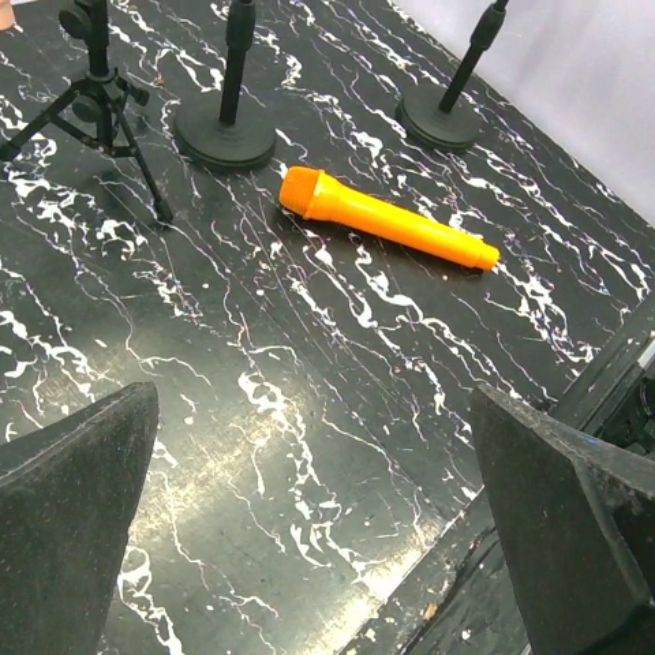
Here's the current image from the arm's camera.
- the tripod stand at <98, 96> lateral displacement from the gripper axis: left by 17.8 cm
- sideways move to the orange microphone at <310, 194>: left by 0.8 cm
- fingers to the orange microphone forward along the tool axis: 34.3 cm
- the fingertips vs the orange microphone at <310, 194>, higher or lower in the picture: lower
